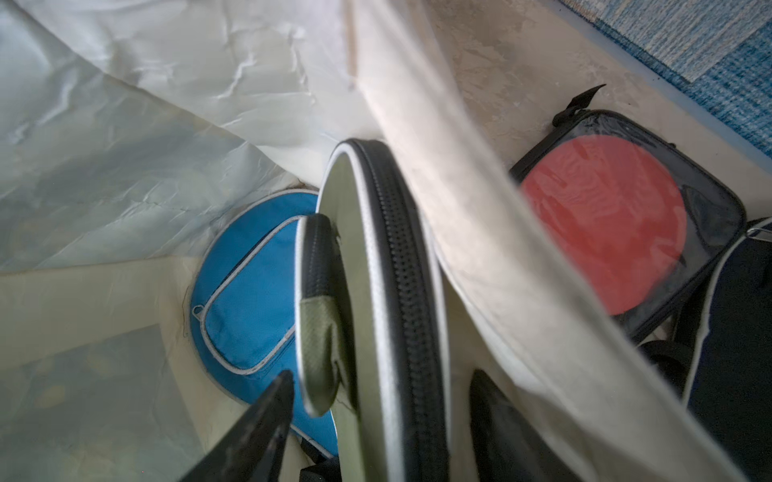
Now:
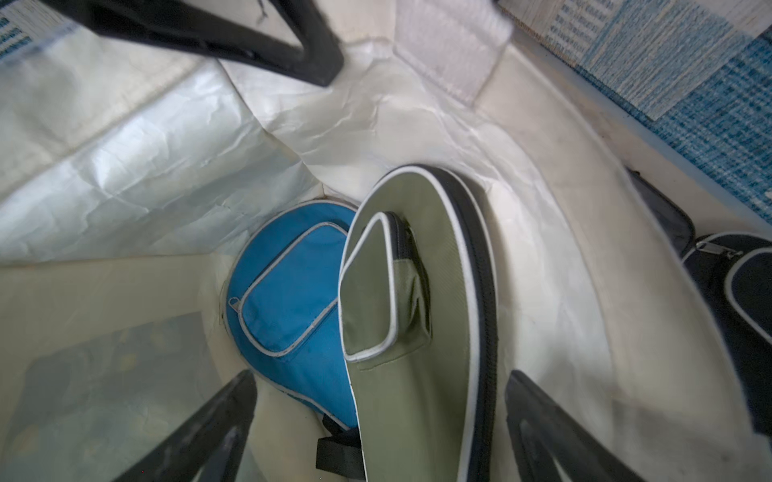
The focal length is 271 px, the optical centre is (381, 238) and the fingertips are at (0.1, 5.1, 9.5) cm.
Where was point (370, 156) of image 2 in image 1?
[322, 133]
